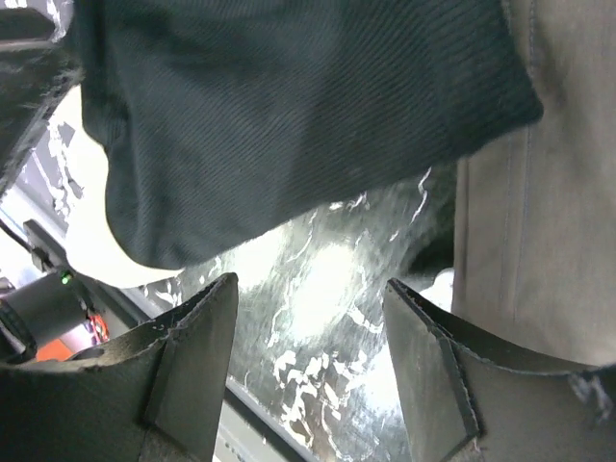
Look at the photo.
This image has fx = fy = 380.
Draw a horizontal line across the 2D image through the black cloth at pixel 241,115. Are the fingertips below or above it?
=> below
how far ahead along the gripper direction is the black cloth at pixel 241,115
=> around 4 centimeters
